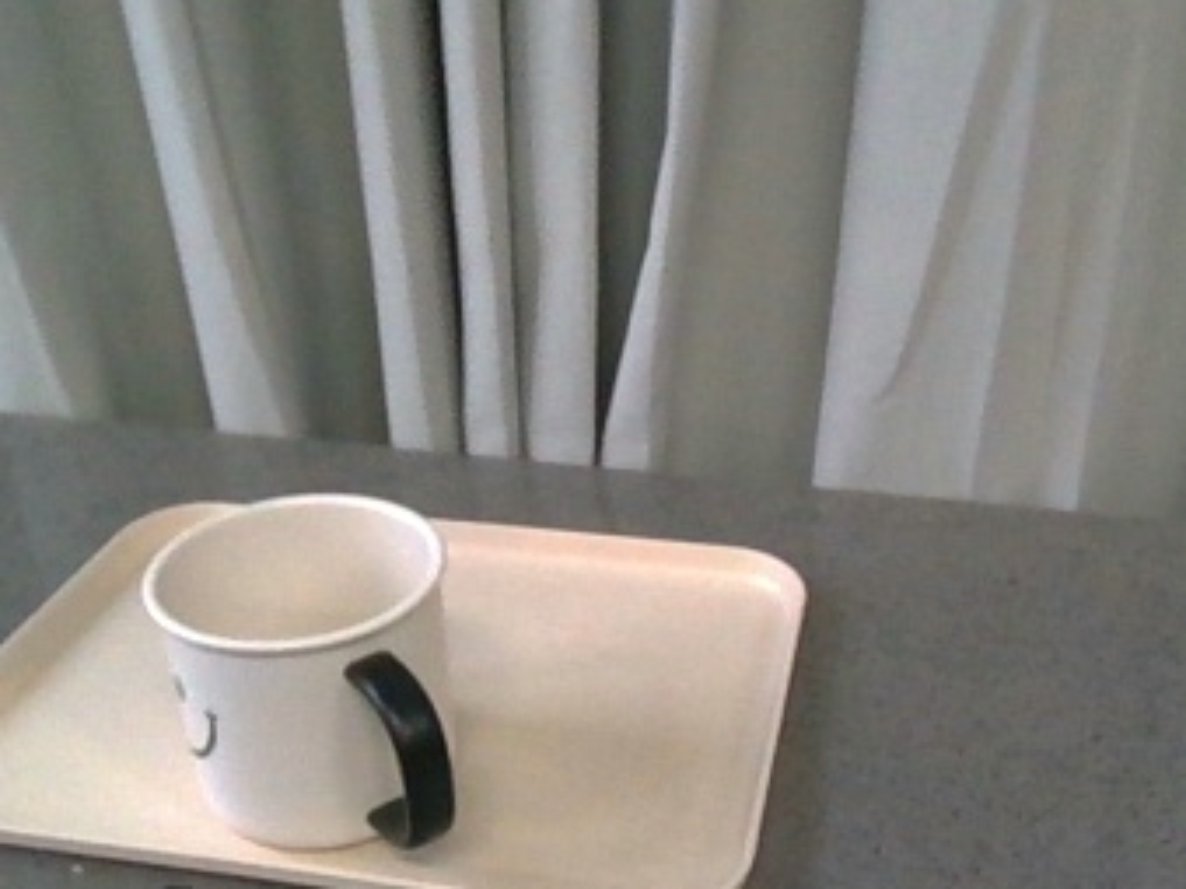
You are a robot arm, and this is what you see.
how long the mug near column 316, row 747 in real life The length of the mug near column 316, row 747 is about 4.6 inches.
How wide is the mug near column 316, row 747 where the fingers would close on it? The estimated width of the mug near column 316, row 747 is 3.2 inches.
